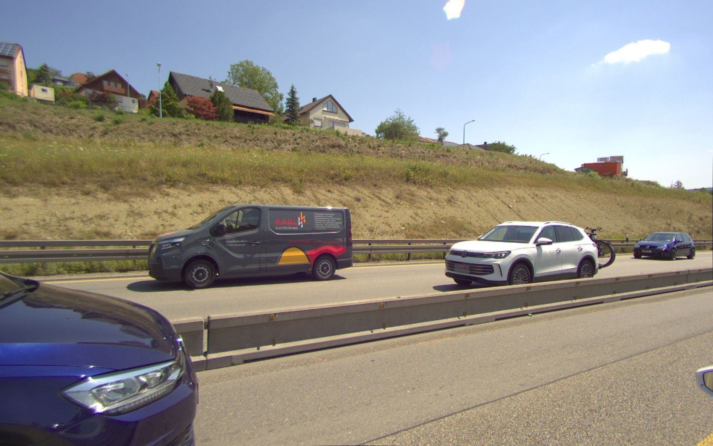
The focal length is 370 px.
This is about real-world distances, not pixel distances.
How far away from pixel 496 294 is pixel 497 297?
4 cm

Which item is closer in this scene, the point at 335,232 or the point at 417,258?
the point at 335,232

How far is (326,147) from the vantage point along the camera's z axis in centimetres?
3841

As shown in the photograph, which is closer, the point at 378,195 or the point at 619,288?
the point at 619,288

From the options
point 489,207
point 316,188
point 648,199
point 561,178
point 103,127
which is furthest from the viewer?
point 648,199

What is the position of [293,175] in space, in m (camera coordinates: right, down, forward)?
(-3.86, -2.87, 21.64)

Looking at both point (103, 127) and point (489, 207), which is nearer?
point (489, 207)

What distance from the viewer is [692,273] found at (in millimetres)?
10268

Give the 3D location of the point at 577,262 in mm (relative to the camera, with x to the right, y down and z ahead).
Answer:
(5592, 913, 9381)

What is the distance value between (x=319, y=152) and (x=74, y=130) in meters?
20.0

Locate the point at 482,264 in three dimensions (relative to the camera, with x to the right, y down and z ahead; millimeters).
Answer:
(2980, 890, 8799)

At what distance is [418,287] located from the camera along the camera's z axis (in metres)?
8.46

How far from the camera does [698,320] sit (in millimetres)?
5922

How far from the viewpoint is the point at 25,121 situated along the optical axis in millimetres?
28170

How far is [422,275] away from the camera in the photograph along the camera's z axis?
10527mm

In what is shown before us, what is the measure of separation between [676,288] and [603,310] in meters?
4.41

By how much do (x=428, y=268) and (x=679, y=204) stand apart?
196ft

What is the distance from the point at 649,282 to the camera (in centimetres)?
892

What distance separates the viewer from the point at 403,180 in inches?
1054

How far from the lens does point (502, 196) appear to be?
102 ft

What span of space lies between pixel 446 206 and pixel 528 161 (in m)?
36.5

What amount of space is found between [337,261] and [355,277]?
67cm

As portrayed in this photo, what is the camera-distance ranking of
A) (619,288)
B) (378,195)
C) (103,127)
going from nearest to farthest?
(619,288), (378,195), (103,127)
